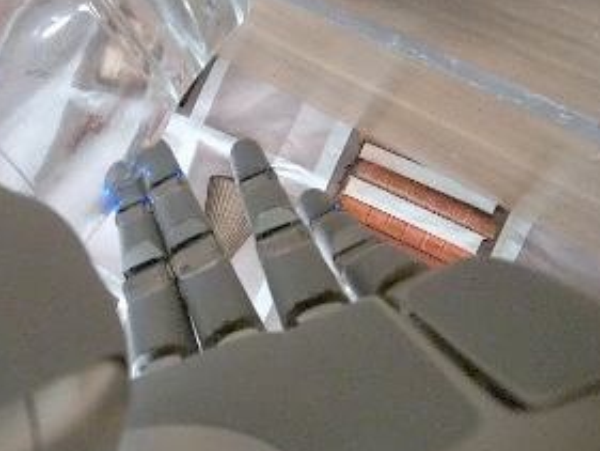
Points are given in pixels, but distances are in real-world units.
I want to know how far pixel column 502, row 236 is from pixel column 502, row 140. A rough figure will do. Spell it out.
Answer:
twenty centimetres
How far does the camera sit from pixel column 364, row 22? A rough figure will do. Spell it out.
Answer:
twenty-three centimetres
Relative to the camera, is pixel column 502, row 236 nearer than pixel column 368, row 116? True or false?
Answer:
false
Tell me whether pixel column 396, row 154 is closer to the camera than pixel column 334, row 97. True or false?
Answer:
false
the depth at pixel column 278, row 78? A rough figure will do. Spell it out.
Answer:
forty-six centimetres
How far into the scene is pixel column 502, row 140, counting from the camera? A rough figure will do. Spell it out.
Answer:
thirty centimetres
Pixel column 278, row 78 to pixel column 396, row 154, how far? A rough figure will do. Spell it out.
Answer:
thirteen centimetres
